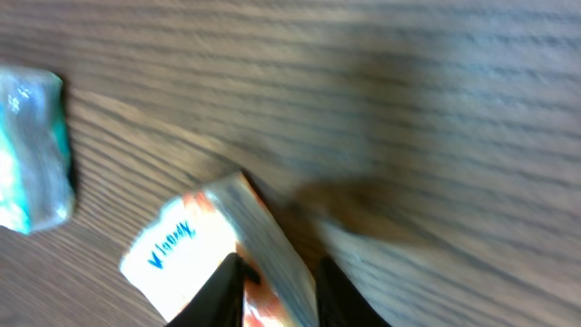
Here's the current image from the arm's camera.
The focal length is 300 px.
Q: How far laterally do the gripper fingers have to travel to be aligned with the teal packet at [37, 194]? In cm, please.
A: 12 centimeters to the left
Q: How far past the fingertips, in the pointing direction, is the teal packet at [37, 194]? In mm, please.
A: approximately 43 millimeters
